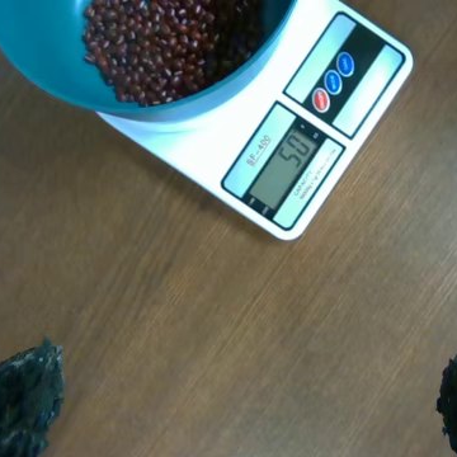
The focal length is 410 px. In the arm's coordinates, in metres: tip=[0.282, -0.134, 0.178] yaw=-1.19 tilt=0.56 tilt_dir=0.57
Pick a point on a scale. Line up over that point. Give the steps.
Scale: pixel (361, 76)
Where the gripper would land: (289, 304)
Offset right in the picture ≈ 0.048 m
Offset up in the picture ≈ 0.151 m
Picture right, in the arm's axes = (cos(yaw), sin(yaw)) = (cos(-1.19), sin(-1.19)) = (0.372, -0.928)
Picture up, in the arm's axes = (-sin(yaw), cos(yaw)) = (0.928, 0.372)
Move = offset right × picture right + offset up × picture up = 0.048 × (0.372, -0.928) + 0.151 × (0.928, 0.372) = (0.158, 0.012) m
Target = tip + move = (0.282, -0.134) + (0.158, 0.012) = (0.440, -0.122) m
Length of the move = √(0.158² + 0.012²) = 0.158 m
Lined up before moving (within 0.02 m)? 0.158 ≥ 0.02, so no
